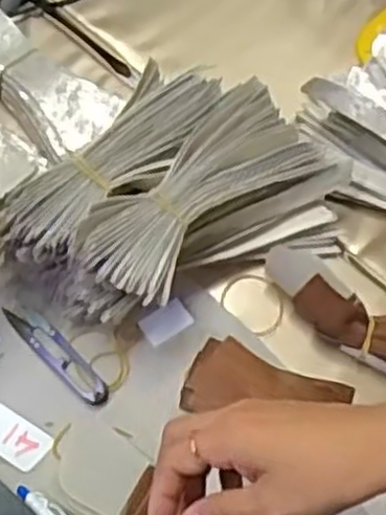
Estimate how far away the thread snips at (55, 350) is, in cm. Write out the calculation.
Edge pixels: (5, 307), (99, 407)
True size ≈ 10.0 cm
Apparent size = sqrt((99 - 5)^2 + (407 - 307)^2) = 137 px
Focal length ≈ 820 px
Distance = focal length * true size / apparent size = 820 * 10.0 / 137 = 59.9 cm
